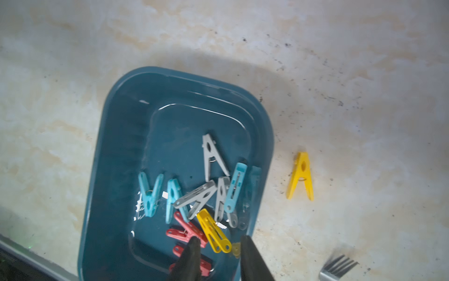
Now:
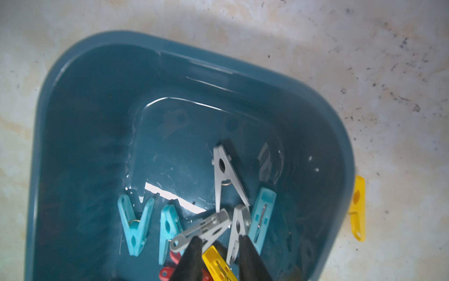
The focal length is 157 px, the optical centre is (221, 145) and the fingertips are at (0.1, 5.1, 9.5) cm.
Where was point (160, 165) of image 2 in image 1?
[167, 150]
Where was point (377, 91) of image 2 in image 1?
[312, 93]
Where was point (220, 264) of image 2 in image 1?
[209, 220]
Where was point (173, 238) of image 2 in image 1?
[175, 201]
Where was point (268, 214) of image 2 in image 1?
[241, 179]
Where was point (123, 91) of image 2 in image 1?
[145, 99]
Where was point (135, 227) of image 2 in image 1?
[149, 195]
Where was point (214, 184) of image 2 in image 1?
[203, 160]
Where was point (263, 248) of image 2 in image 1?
[237, 201]
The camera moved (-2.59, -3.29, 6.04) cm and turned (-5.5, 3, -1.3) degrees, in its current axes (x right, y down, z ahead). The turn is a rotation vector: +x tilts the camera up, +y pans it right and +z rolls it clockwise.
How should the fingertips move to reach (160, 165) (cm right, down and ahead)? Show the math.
Match in image 1: (167, 150)
Lens distortion: small
Corrected for the turn = (167, 150) rotated by (5.5, -3, 1.3) degrees = (158, 134)
Parallax in y = 134 - 165 = -31 px
Pixels from centre = 134 - 145 = -11 px
Depth = (focal length · move down - pixels from centre · move ahead) / parallax = (157 · (-3.29) - (-11) · 6.04) / (-31) = (-516.53 - (-66.44)) / (-31) = -450.09 / (-31) = 14.5 cm
Right of the camera ≈ -5.7 cm
Down from the camera ≈ 1.7 cm
From the fingertips = (right, down, depth) - fingertips = (-5.7, 1.7, 14.5) - (0.1, 5.1, 9.5) = (-5.8, -3.4, 5.0) cm
Between the fingers? no
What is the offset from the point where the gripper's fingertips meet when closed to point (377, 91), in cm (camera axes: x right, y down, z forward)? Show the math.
Match in image 1: (312, 93)
Lens distortion: small
Corrected for the turn = (312, 93) rotated by (5.5, -3, 1.3) degrees = (306, 80)
Parallax in x = 306 - 377 = -71 px
Pixels from centre = 306 - 221 = 85 px
Depth = (focal length · move right - pixels from centre · move ahead) / parallax = (157 · (-2.59) - 85 · 6.04) / (-71) = (-406.63 - 513.4) / (-71) = -920.03 / (-71) = 13.0 cm
Right of the camera ≈ 12.9 cm
Down from the camera ≈ -4.2 cm
From the fingertips = (right, down, depth) - fingertips = (12.9, -4.2, 13.0) - (0.1, 5.1, 9.5) = (12.8, -9.3, 3.5) cm
Between the fingers? no
